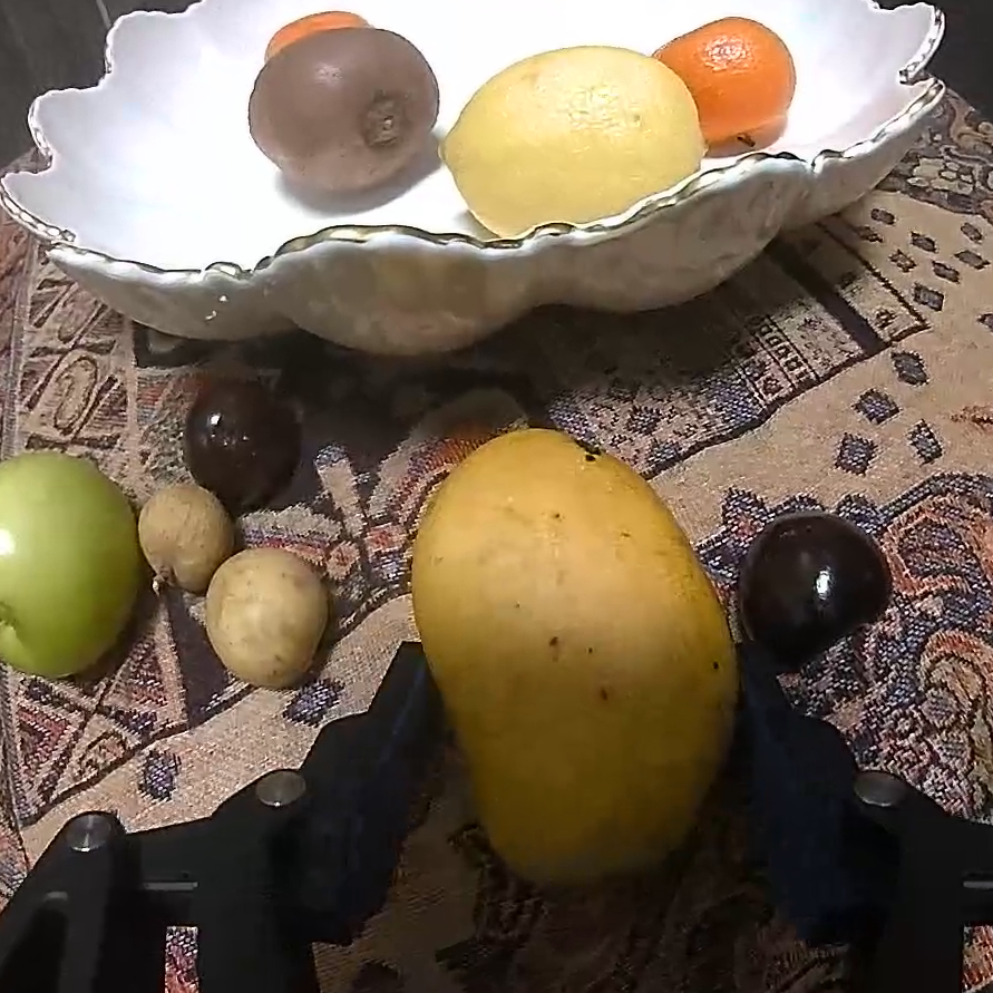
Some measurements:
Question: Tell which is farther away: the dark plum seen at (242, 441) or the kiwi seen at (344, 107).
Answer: kiwi

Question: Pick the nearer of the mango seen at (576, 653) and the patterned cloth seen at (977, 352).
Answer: mango

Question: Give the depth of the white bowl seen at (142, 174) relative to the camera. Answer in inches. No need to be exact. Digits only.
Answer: 7

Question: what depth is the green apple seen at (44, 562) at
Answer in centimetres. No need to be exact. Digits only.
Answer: 10

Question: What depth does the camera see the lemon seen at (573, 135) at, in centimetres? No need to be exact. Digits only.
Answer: 13

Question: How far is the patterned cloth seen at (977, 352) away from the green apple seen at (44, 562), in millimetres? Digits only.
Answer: 225

